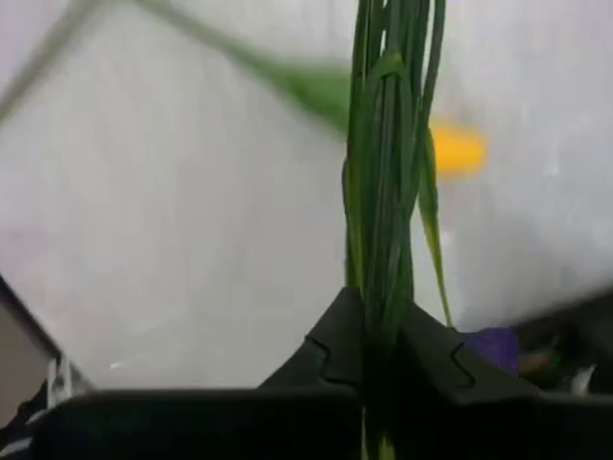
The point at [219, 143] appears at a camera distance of 0.250 metres.
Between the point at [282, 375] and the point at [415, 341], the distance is 0.026 metres.
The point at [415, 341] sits 0.073 metres from the camera.
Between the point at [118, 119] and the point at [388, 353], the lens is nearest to the point at [388, 353].
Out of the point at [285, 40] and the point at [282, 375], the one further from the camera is the point at [285, 40].
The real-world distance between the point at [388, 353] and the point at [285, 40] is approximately 0.199 metres.
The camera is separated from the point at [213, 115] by 0.245 metres.
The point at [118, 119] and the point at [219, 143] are 0.059 metres apart.
